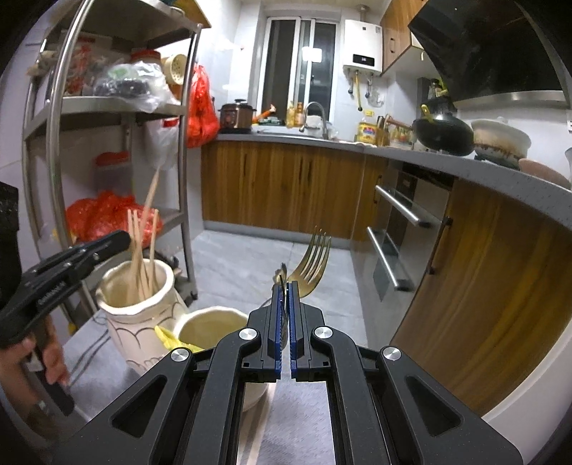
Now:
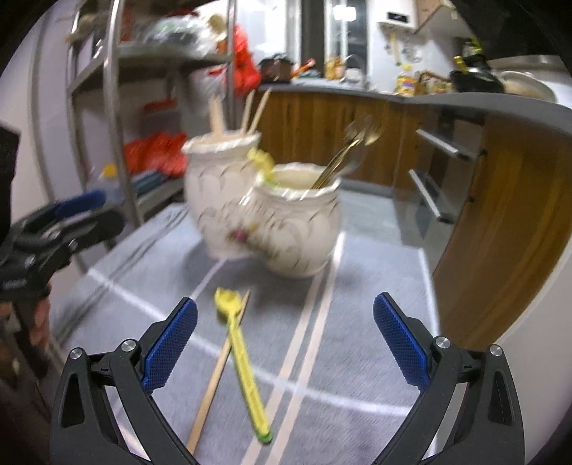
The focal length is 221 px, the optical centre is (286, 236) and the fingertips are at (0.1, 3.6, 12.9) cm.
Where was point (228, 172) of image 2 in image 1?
[144, 331]
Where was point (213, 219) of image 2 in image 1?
[138, 367]
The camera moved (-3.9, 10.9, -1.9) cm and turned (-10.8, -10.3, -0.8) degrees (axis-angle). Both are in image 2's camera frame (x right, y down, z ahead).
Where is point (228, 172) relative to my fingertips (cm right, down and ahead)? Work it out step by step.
In image 1: (144, 331)
Lens distortion: too large to triangulate
Depth by eye ≈ 19.3 cm
Right of the camera ≈ -5.4 cm
Down from the camera ≈ -5.9 cm
From the fingertips = (right, down, depth) − fingertips = (-5.4, -5.9, 19.3) − (0.1, 3.6, 12.9) = (-5.5, -9.5, 6.4) cm
Would the fingertips close on that exact spot? no
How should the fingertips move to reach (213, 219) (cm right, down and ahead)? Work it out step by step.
In image 1: (138, 367)
Lens distortion: too large to triangulate
Depth by eye ≈ 21.1 cm
Right of the camera ≈ -7.3 cm
Down from the camera ≈ -1.7 cm
From the fingertips = (right, down, depth) − fingertips = (-7.3, -1.7, 21.1) − (0.1, 3.6, 12.9) = (-7.4, -5.3, 8.2) cm
Would the fingertips close on that exact spot? no
